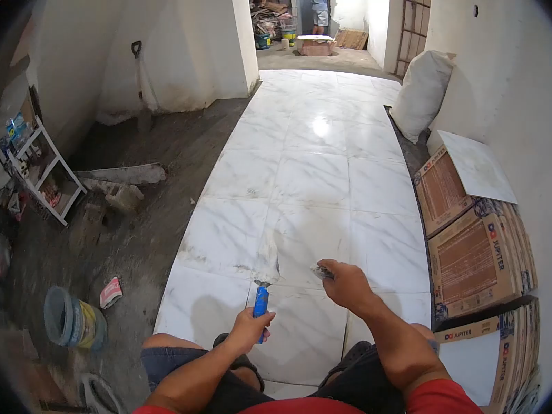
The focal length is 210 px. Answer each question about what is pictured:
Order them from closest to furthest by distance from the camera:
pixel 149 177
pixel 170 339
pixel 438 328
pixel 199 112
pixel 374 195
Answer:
pixel 170 339 → pixel 438 328 → pixel 374 195 → pixel 149 177 → pixel 199 112

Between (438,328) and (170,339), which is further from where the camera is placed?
(438,328)

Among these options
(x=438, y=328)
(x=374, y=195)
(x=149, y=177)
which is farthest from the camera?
(x=149, y=177)

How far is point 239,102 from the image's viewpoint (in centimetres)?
170.9

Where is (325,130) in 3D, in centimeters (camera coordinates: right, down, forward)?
(33.8, -52.7, 137.4)

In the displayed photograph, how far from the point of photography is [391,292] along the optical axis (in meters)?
0.755

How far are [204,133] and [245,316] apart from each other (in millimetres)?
1417

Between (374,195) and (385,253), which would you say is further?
(374,195)

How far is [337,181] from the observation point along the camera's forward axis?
109.9cm

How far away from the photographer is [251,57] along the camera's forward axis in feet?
5.354

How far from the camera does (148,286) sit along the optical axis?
2.848 ft

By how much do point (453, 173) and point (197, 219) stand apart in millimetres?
1307

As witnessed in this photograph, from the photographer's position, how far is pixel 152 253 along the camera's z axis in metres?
0.980

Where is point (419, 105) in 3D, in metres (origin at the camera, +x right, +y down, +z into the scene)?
(1.001, -0.716, 1.118)

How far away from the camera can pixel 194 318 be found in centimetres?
74.4

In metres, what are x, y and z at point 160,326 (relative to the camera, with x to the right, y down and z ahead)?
(-0.513, 0.523, 0.728)

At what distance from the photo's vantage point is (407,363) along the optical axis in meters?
0.235

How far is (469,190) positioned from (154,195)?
1.616m

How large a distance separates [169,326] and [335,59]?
10.906 feet

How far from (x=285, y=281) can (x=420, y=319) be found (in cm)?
62.1

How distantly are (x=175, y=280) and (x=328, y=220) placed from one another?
769 mm

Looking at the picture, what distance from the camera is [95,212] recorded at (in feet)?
3.379

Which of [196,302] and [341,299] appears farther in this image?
[196,302]
